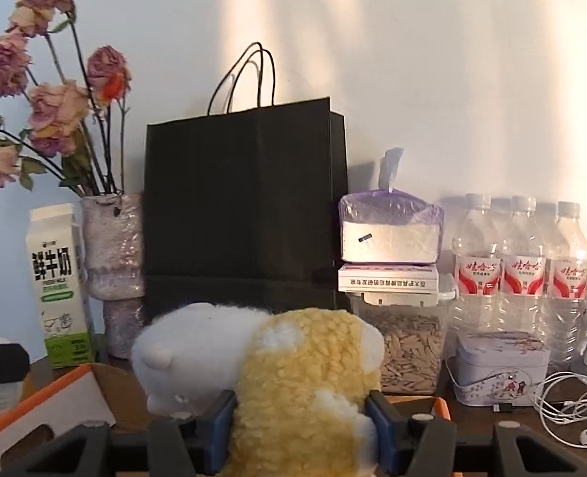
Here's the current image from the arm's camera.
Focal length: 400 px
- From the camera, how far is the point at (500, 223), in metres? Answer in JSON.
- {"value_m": 0.454}
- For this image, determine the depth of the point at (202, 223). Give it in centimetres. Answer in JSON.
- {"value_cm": 47.3}
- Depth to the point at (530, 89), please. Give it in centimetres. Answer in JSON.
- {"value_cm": 44.4}
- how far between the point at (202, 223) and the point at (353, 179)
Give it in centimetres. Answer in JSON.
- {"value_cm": 20.5}
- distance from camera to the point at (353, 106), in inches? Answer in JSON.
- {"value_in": 20.3}
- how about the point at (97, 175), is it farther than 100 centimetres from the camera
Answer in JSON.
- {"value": false}
